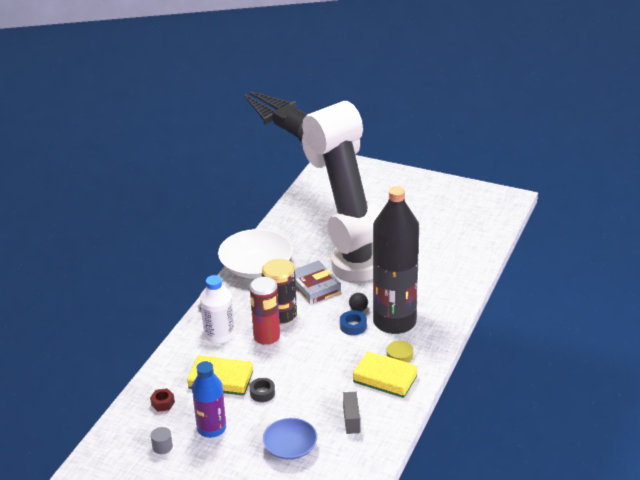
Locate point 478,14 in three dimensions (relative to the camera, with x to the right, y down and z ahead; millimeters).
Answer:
(707, -1006, 5083)

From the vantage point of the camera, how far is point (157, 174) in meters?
4.076

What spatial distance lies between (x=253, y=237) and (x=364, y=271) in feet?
0.889

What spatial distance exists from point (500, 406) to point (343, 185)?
3.456ft

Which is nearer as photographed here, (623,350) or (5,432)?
(5,432)

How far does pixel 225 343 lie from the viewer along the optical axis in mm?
2241

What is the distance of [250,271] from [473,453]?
2.949 feet

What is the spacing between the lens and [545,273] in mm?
3551

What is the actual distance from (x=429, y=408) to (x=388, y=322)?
22.1 centimetres

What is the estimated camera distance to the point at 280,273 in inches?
87.38

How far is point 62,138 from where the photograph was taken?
429.9cm

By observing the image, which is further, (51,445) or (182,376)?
(51,445)

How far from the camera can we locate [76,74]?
471.8cm

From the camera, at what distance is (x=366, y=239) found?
2341mm

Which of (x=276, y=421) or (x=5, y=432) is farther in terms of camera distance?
(x=5, y=432)

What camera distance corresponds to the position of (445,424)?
9.951ft

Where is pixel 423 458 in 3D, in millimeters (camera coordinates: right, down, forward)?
(267, 563, 2937)
